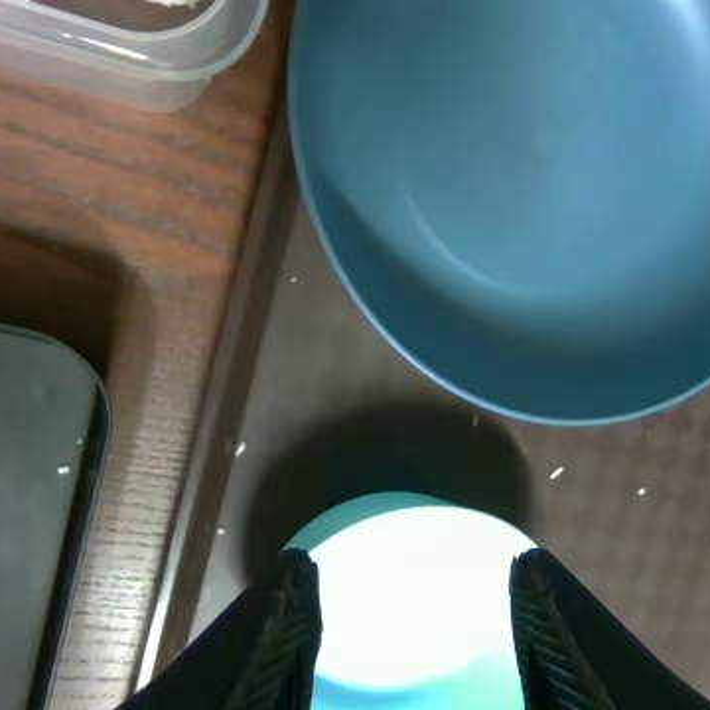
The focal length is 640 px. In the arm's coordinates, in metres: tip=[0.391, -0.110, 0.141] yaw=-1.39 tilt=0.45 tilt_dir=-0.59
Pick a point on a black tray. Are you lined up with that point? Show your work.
Black tray: pixel (651, 519)
Spot straight below the gripper: (277, 395)
Error right in the picture ≈ 0.167 m
Error up in the picture ≈ -0.066 m
Picture right, in the arm's axes = (cos(yaw), sin(yaw)) = (cos(-1.39), sin(-1.39)) = (0.180, -0.984)
Picture up, in the arm's axes = (-sin(yaw), cos(yaw)) = (0.984, 0.180)
Move = error right × picture right + error up × picture up = 0.167 × (0.180, -0.984) + (-0.066) × (0.984, 0.180) = (-0.035, -0.176) m
Target = tip + move = (0.391, -0.110) + (-0.035, -0.176) = (0.356, -0.286) m
Distance to move = √((-0.035)² + (-0.176)²) = 0.179 m
Lined up (within 0.02 m)? 0.179 ≥ 0.02, so no
